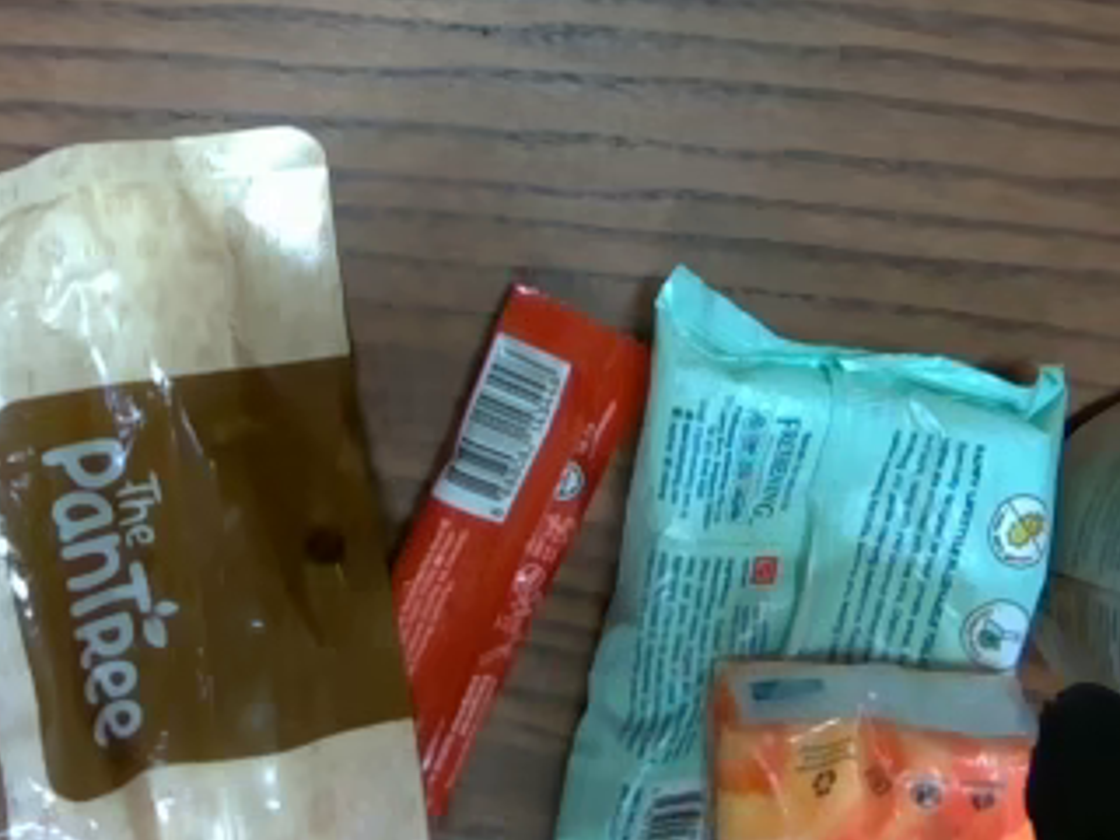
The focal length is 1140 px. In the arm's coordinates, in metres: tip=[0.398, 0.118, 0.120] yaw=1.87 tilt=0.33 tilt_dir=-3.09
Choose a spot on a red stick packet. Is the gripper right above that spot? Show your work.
Red stick packet: pixel (554, 400)
Going straight down, the gripper lands at: (444, 439)
Gap right in the image ~ 0.020 m
Gap up in the image ~ 0.007 m
Image right, in the arm's axes = (cos(yaw), sin(yaw)) = (cos(1.87), sin(1.87)) = (-0.295, 0.956)
Image up, in the arm's axes = (-sin(yaw), cos(yaw)) = (-0.956, -0.295)
Move = gap right * image right + gap up * image up = 0.020 * (-0.295, 0.956) + 0.007 * (-0.956, -0.295) = (-0.013, 0.017) m
New position = tip + move = (0.398, 0.118) + (-0.013, 0.017) = (0.385, 0.135) m
Distance to move = sqrt((-0.013)**2 + 0.017**2) = 0.021 m
Lined up (within 0.02 m)? 0.021 >= 0.02, so no
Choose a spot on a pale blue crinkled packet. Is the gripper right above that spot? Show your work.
Pale blue crinkled packet: pixel (841, 495)
Going straight down, the gripper lands at: (444, 439)
Gap right in the image ~ 0.070 m
Gap up in the image ~ -0.008 m
Image right, in the arm's axes = (cos(yaw), sin(yaw)) = (cos(1.87), sin(1.87)) = (-0.295, 0.956)
Image up, in the arm's axes = (-sin(yaw), cos(yaw)) = (-0.956, -0.295)
Move = gap right * image right + gap up * image up = 0.070 * (-0.295, 0.956) + (-0.008) * (-0.956, -0.295) = (-0.013, 0.069) m
New position = tip + move = (0.398, 0.118) + (-0.013, 0.069) = (0.385, 0.187) m
Distance to move = sqrt((-0.013)**2 + 0.069**2) = 0.070 m
Lined up (within 0.02 m)? 0.070 >= 0.02, so no
